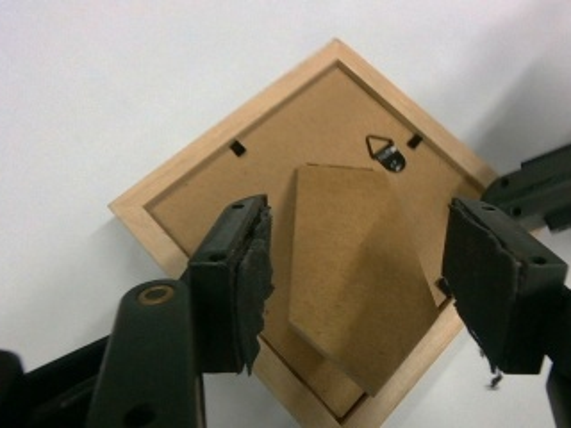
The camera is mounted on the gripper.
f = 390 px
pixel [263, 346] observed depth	0.128 m
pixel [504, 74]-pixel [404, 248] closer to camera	pixel [404, 248]
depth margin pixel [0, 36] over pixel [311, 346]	0.077 m
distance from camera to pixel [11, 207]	0.178 m
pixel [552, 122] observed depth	0.193 m
